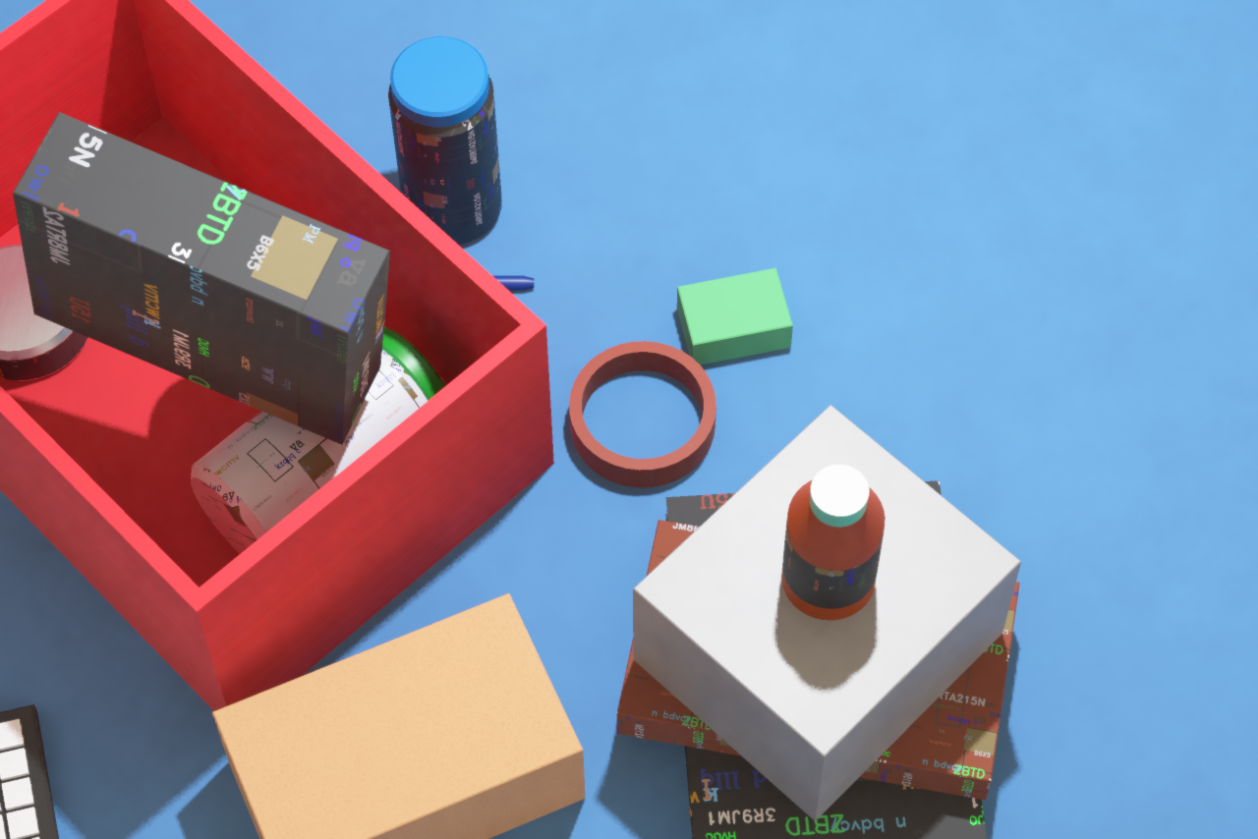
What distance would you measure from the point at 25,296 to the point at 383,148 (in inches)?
10.20

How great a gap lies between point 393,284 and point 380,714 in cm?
28.8

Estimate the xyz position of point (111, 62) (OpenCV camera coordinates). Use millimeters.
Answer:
(-329, -227, 1865)

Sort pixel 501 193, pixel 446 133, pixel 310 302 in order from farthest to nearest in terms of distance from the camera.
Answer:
pixel 501 193 → pixel 446 133 → pixel 310 302

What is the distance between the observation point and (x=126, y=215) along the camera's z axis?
1578 millimetres

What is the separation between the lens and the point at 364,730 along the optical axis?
166.0 centimetres

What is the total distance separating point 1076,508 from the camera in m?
1.811

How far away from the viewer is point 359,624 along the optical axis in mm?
1770

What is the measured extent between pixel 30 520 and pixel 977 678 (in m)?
0.586

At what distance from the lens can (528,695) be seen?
167.0 cm

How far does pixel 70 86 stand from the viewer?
1850mm

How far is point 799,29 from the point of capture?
1986 millimetres

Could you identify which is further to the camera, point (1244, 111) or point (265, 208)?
point (1244, 111)

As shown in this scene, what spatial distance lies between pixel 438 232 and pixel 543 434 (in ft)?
0.500

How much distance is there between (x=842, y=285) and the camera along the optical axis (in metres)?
1.888

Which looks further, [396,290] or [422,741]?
[396,290]

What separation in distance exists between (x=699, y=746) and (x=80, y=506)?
0.381 metres

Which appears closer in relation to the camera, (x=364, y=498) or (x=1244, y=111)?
(x=364, y=498)

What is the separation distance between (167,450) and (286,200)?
0.176 metres

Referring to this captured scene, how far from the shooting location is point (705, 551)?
5.347 feet

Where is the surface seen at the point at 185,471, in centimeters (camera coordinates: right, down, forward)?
(-27.6, 3.2, 182.2)

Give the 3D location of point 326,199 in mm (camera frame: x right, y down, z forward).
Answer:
(-185, -135, 1800)

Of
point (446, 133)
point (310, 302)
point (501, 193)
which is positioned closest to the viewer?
point (310, 302)
